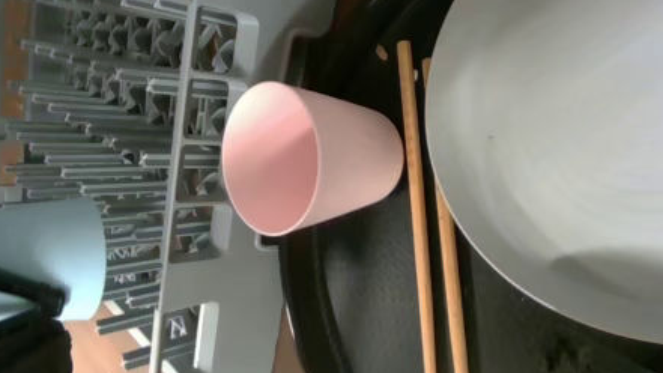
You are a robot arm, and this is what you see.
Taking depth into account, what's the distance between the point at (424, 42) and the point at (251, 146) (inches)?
4.5 inches
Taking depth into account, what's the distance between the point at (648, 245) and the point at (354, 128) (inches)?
5.4 inches
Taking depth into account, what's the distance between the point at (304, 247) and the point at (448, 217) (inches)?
4.5 inches
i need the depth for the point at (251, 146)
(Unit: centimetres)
27.2 centimetres
